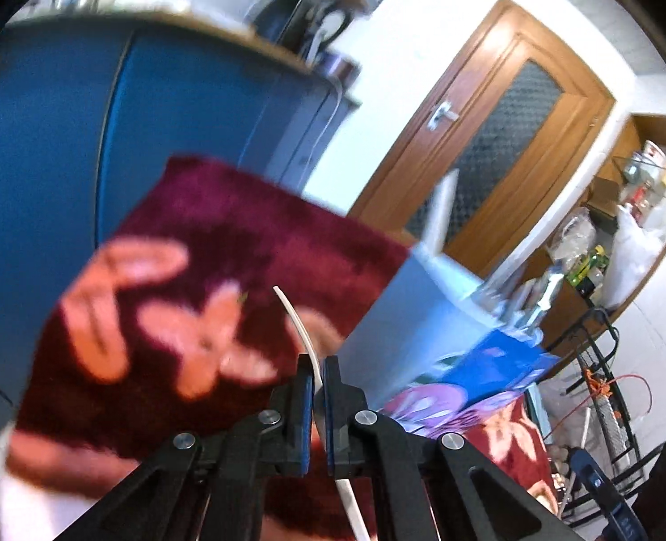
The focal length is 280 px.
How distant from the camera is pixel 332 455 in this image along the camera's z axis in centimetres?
6.5

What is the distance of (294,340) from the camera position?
0.663 ft

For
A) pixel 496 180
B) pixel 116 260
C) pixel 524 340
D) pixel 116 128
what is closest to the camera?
pixel 524 340

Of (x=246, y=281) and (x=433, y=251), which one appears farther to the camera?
(x=246, y=281)

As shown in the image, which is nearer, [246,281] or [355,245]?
[246,281]

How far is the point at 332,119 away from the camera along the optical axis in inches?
46.69

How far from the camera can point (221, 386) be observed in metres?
0.15

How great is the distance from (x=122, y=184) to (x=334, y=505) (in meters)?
0.58

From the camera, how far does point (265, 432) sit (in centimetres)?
6.8

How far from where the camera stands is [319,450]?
0.14 m

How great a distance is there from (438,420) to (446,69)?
4.928 ft

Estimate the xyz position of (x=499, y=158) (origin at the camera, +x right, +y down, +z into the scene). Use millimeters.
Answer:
(857, -585, 1146)

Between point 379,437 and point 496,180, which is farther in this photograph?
point 496,180

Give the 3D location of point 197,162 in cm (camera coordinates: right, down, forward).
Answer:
(-17.8, -14.7, 31.7)

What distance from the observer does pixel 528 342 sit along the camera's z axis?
0.425ft

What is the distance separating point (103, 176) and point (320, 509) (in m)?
0.55

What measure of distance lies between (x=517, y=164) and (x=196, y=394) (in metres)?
1.56

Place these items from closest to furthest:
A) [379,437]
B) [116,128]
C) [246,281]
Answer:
1. [379,437]
2. [246,281]
3. [116,128]

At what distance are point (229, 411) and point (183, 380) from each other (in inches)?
1.39

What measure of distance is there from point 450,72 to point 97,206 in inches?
58.88

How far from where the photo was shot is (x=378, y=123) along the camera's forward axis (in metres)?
1.28

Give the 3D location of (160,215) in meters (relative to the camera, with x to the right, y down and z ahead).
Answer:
(-0.157, -0.053, 0.214)

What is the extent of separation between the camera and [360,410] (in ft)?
0.27
